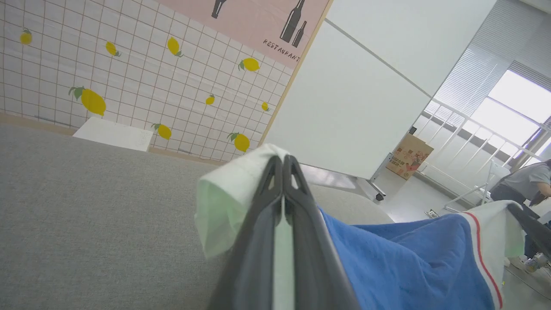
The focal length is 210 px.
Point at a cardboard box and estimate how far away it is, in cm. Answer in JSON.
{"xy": [412, 152], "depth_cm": 262.5}
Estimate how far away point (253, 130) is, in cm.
102.9
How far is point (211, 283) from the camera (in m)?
0.260
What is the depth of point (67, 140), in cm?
36.4
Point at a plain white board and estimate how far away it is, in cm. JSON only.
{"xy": [353, 106], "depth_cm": 137.1}
